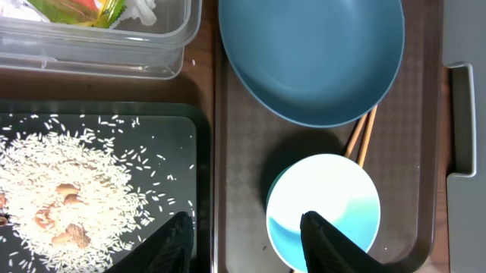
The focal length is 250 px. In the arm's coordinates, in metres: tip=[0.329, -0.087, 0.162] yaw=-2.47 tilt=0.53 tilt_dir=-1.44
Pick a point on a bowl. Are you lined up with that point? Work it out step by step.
Bowl: at (324, 185)
Going straight down, the gripper lands at: (197, 167)
Gap right in the picture ≈ 0.143 m
Gap up in the picture ≈ -0.022 m
Picture right, in the arm's axes = (cos(yaw), sin(yaw)) = (cos(-2.47), sin(-2.47)) = (-0.783, -0.622)
Picture up, in the arm's axes = (-sin(yaw), cos(yaw)) = (0.622, -0.783)
Move = gap right × picture right + gap up × picture up = 0.143 × (-0.783, -0.622) + (-0.022) × (0.622, -0.783) = (-0.126, -0.072) m
Target = tip + move = (0.329, -0.087) + (-0.126, -0.072) = (0.203, -0.159) m
Length of the move = √((-0.126)² + (-0.072)²) = 0.145 m
Lined up (within 0.02 m)? 0.145 ≥ 0.02, so no
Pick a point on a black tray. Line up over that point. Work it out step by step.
Black tray: at (175, 122)
Going straight down, the gripper lands at: (197, 167)
Gap right in the picture ≈ -0.022 m
Gap up in the picture ≈ 0.047 m
Picture right, in the arm's axes = (cos(yaw), sin(yaw)) = (cos(-2.47), sin(-2.47)) = (-0.783, -0.622)
Picture up, in the arm's axes = (-sin(yaw), cos(yaw)) = (0.622, -0.783)
Move = gap right × picture right + gap up × picture up = -0.022 × (-0.783, -0.622) + 0.047 × (0.622, -0.783) = (0.046, -0.023) m
Target = tip + move = (0.329, -0.087) + (0.046, -0.023) = (0.375, -0.110) m
Length of the move = √(0.046² + (-0.023)²) = 0.051 m
Lined up to begin with (within 0.02 m)? 0.051 ≥ 0.02, so no
